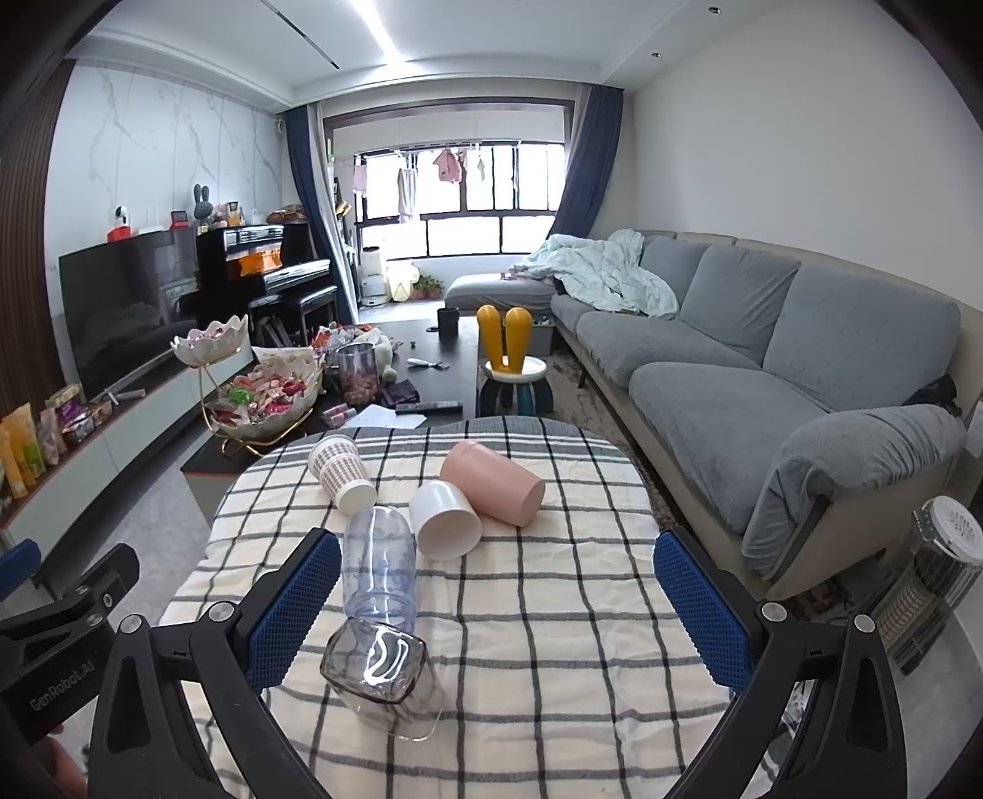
The horizontal direction the candy bowl at (x=268, y=397) must move in the image to reach the pink cup at (x=491, y=482) is right.
Moving the brown-patterned paper cup at (x=341, y=473) over to the pink cup at (x=491, y=482) requires a horizontal shift in the frame to the right.
The vertical direction in the picture that takes the candy bowl at (x=268, y=397) to the white cup at (x=443, y=519) is down.
The horizontal direction the white cup at (x=443, y=519) must move in the image to reach the candy bowl at (x=268, y=397) is left.
